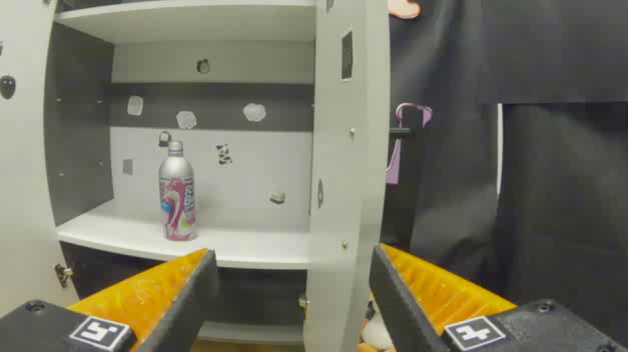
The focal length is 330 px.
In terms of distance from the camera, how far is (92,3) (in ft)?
1.393

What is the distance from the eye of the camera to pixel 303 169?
0.697 metres

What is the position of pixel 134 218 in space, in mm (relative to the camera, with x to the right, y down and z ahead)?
(-364, 113, 583)

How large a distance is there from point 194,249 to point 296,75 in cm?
44.3

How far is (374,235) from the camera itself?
209mm

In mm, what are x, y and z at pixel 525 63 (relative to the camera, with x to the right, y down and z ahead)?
(655, -351, 761)

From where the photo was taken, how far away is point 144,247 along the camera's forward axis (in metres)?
0.458

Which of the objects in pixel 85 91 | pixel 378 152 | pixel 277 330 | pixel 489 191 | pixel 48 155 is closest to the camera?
pixel 378 152

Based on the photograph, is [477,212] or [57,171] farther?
[477,212]

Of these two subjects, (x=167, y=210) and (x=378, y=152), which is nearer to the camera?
(x=378, y=152)

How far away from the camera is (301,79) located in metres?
0.649

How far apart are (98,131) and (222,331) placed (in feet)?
1.825

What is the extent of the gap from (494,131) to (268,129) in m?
0.815

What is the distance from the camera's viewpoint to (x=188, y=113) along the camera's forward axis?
640mm

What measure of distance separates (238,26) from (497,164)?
3.265 ft

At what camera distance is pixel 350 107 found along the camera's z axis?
0.236 metres

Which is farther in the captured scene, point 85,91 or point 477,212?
point 477,212

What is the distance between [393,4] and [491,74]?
0.424 metres

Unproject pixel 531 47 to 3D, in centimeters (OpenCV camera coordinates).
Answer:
(66.5, -39.5, 71.9)

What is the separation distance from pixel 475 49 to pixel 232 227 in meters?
0.997

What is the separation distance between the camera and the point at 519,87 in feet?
2.639

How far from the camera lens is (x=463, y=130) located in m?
0.997

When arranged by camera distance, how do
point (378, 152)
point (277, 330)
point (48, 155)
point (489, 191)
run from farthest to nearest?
point (489, 191) > point (277, 330) > point (48, 155) > point (378, 152)
